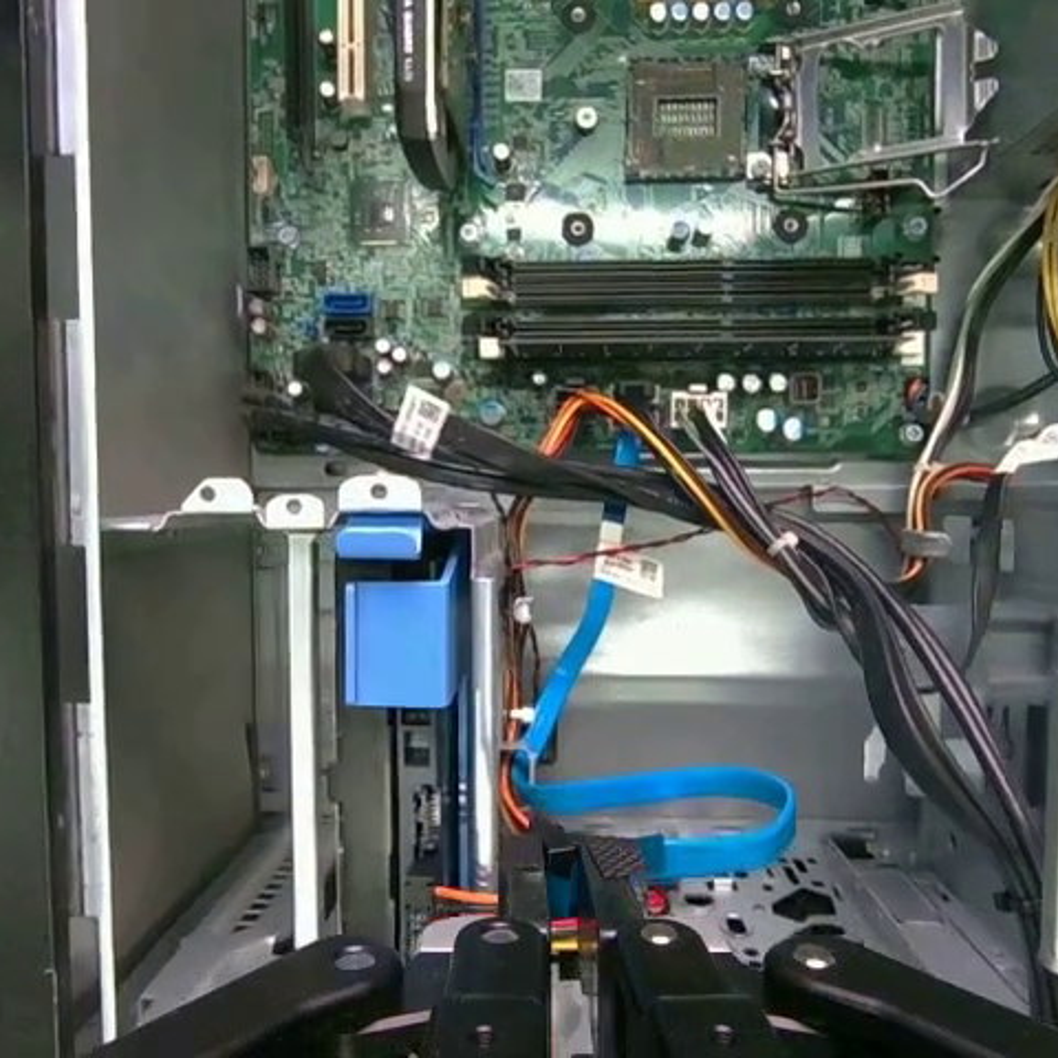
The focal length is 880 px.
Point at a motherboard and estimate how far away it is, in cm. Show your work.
Location: (519, 203)
Opposite edges: (250, 229), (933, 229)
Apparent size = 933 - 250 = 683 px
Actual size ~ 24.4 cm
Distance = focal length * actual size / apparent size = 880 * 24.4 / 683 = 31.4 cm
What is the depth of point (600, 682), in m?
0.34
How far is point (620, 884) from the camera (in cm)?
13.9
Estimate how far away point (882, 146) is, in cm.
29.0
